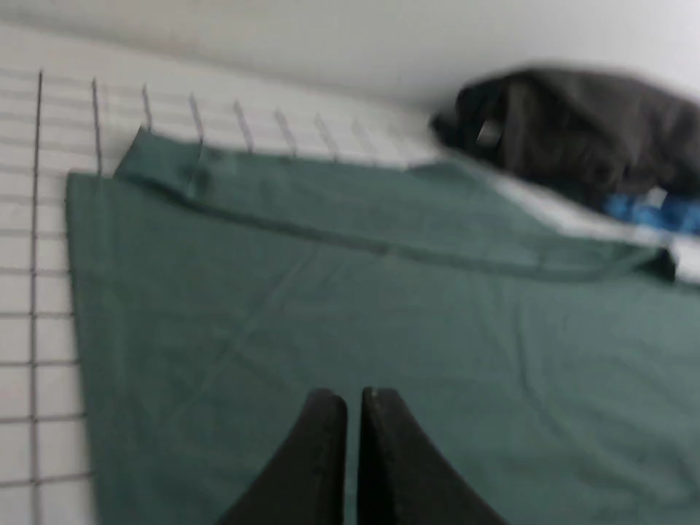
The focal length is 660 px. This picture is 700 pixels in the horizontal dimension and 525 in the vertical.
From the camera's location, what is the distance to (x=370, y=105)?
83.9cm

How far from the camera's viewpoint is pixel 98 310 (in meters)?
0.407

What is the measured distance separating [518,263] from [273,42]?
15.54 inches

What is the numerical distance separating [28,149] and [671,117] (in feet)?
2.417

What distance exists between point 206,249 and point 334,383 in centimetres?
14.3

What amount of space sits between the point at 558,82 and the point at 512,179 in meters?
0.121

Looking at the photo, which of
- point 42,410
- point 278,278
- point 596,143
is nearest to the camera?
point 42,410

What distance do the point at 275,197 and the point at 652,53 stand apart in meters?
0.666

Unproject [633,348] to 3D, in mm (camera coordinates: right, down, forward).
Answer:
(254, 78, 596)

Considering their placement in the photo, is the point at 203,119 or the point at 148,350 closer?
the point at 148,350

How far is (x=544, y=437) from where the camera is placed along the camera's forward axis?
1.527 ft

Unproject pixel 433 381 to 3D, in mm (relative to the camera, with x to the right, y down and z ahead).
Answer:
(58, 84, 461)

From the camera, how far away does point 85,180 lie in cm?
49.1

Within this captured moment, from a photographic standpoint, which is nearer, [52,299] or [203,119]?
[52,299]

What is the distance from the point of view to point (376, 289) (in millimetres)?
515

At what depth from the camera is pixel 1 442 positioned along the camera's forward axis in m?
0.323

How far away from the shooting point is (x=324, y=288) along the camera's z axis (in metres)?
0.487

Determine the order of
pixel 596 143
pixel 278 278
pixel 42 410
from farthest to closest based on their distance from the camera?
pixel 596 143
pixel 278 278
pixel 42 410

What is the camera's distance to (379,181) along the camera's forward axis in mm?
658

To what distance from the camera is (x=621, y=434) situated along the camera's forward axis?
502 millimetres

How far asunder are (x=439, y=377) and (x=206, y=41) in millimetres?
501

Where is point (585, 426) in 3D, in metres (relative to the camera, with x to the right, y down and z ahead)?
(0.176, 0.123, 0.494)
